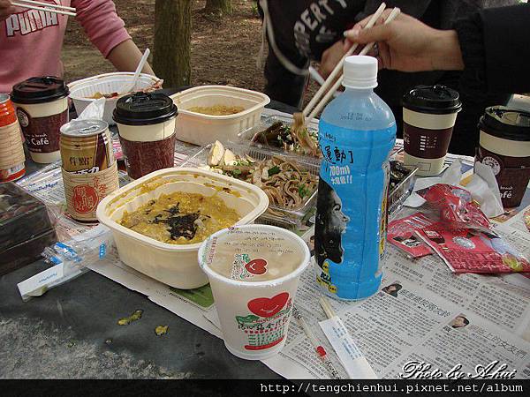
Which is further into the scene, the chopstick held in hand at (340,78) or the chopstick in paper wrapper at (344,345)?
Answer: That's the chopstick held in hand.
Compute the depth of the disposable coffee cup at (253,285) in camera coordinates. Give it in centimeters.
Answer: About 59.6 centimeters from the camera.
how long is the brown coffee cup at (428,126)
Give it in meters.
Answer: around 0.114 meters
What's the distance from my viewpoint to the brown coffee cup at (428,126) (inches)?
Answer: Its depth is about 35.5 inches.
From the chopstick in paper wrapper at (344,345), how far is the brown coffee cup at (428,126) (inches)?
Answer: Roughly 14.3 inches.
